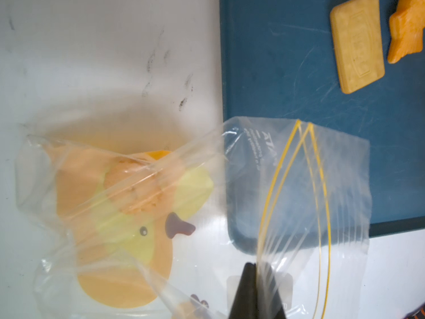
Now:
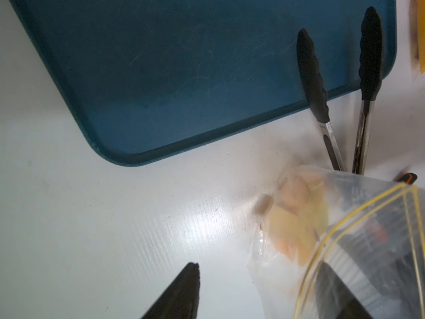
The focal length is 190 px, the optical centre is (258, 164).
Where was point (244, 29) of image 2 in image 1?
[393, 155]
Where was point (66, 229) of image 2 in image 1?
[170, 286]
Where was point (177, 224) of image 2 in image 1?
hidden
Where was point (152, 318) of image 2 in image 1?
on the gripper
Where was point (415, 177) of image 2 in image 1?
out of view
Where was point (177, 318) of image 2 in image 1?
on the gripper
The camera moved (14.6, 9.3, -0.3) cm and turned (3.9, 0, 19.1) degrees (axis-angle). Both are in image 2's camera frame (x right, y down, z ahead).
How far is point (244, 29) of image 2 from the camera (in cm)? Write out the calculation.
In image 1: (393, 155)
Lens distortion: small, but non-square pixels can throw off triangulation
Estimated depth ≈ 20.0 cm
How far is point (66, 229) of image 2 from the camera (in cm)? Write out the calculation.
In image 1: (170, 286)
Lens distortion: small, but non-square pixels can throw off triangulation
Estimated depth ≈ 18.8 cm
